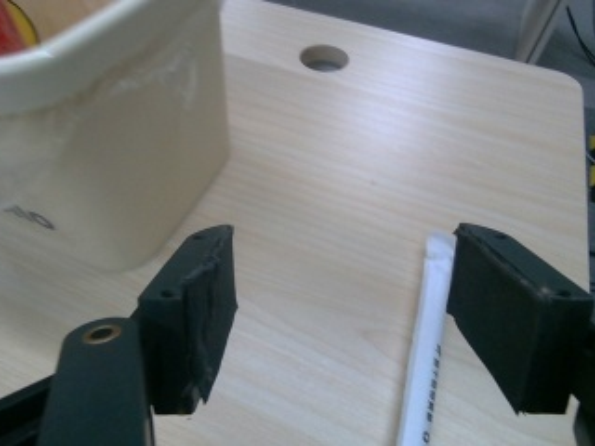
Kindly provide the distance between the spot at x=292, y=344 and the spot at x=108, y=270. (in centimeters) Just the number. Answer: 12.4
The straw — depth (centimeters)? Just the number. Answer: 22.4
